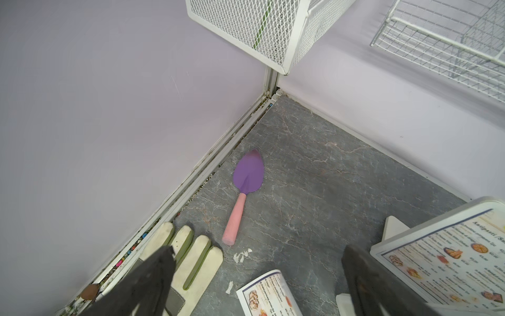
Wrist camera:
**To point directly at the SPECIAL MENU sheet seen at [453, 261], which way does the arm need to shift in the wrist camera view, upward or downward?**
Down

**What advance is still needed to bring the fingertips level with the pink handle? [centimetres]**
20.0 cm

**Is the SPECIAL MENU sheet seen at [453, 261] positioned to the left or right of the gripper in this frame?**
Right

**Does the end effector have to travel left to line up with the pink handle?**
Yes

